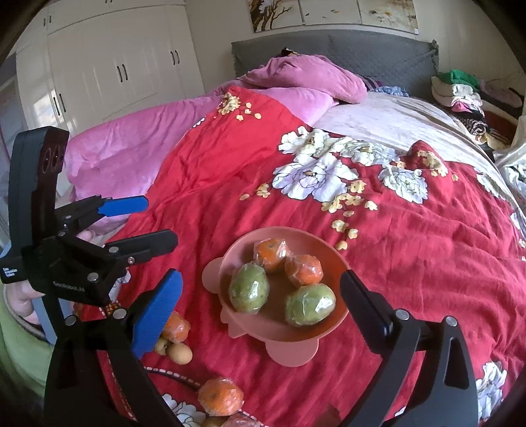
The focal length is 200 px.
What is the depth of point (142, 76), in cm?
159.1
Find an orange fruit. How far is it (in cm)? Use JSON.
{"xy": [304, 270], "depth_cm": 19.7}
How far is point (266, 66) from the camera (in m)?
0.789
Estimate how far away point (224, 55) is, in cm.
185.6
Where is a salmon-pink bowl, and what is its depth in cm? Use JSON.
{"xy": [291, 346], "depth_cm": 15.4}
